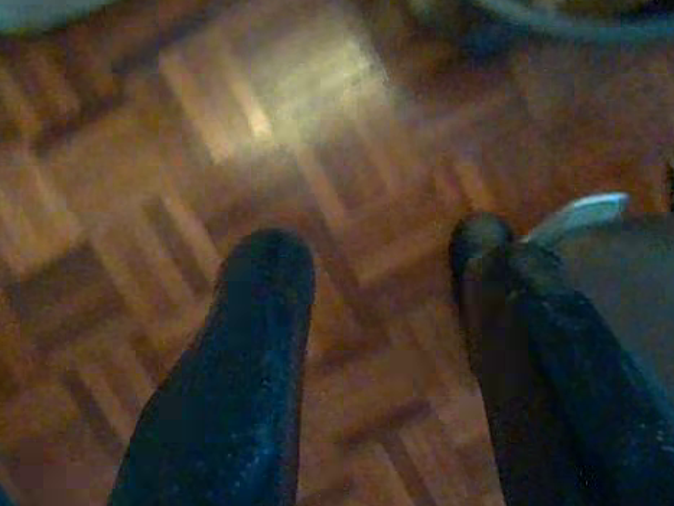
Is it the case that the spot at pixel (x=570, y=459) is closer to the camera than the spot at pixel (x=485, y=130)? Yes.
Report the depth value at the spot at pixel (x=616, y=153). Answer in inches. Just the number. 23.8
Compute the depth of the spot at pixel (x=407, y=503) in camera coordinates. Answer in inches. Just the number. 27.2
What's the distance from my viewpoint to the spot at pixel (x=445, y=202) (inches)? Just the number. 24.8
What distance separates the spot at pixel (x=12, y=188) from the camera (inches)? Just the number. 26.4
